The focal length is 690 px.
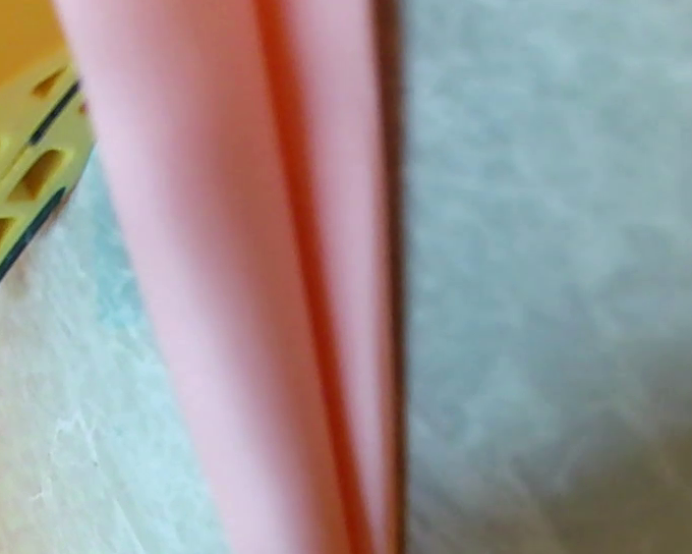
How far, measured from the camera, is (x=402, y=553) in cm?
6.6

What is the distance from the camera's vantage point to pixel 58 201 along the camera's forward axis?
4.18 inches

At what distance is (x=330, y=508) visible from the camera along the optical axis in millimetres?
68

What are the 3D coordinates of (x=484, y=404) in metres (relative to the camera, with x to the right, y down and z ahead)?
(0.012, 0.010, 0.055)

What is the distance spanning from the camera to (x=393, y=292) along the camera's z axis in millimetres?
60

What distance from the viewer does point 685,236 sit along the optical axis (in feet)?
0.13

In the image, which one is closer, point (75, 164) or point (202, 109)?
point (202, 109)

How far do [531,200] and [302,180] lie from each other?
21 millimetres

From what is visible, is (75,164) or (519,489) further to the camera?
(75,164)

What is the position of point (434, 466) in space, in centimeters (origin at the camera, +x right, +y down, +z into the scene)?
(0.8, 1.7, 6.1)

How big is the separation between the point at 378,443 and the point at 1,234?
0.07 meters

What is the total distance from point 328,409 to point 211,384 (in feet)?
0.04

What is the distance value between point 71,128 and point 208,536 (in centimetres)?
6.5

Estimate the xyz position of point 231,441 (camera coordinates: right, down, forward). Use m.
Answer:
(-0.012, 0.017, 0.070)

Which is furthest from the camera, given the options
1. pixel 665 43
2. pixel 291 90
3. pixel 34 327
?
pixel 34 327

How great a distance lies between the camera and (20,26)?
0.07 metres

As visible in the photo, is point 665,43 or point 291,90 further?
point 291,90

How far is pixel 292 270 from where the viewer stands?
6.3cm

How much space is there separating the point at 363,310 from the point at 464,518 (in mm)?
21

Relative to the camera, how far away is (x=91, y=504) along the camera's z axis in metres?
0.14

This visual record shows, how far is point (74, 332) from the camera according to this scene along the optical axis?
0.12 meters

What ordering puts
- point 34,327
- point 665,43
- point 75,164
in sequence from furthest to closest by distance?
1. point 34,327
2. point 75,164
3. point 665,43

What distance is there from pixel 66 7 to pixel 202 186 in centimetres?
2.9
